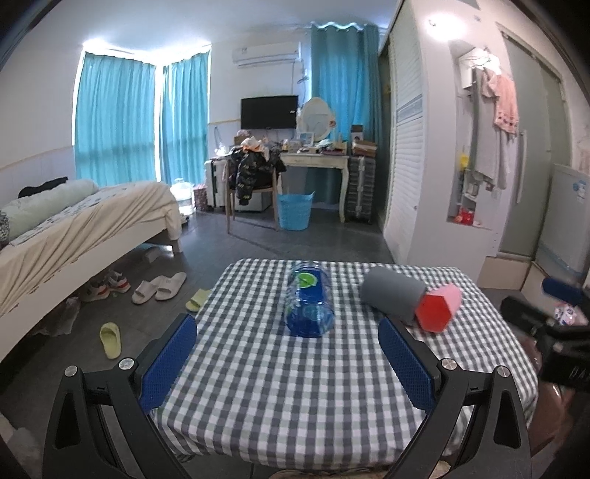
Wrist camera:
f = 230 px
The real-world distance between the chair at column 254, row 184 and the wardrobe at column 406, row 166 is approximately 121.0 cm.
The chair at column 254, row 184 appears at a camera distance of 184.8 cm.
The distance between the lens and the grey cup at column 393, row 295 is 31.8 cm.
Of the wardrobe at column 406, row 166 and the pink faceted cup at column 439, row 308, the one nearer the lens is the pink faceted cup.
